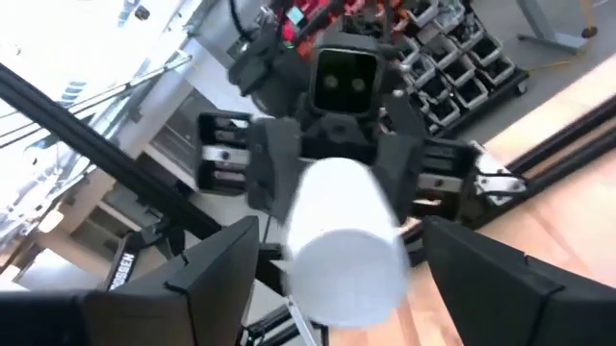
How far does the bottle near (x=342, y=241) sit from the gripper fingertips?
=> roughly 2.7 cm
